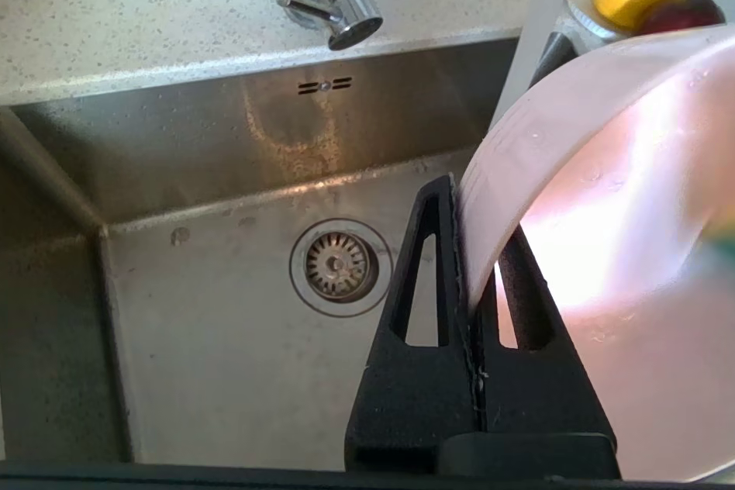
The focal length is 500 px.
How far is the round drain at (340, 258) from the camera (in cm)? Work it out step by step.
True size ≈ 11.7 cm
Opposite edges: (340, 219), (340, 316)
Size in pixels = 316 − 219 = 97 px
Depth = focal length × true size / size in pixels = 500 × 11.7 / 97 = 60.3 cm
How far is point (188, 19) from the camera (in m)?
0.42
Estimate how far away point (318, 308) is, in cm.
56.4
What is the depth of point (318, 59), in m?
0.44
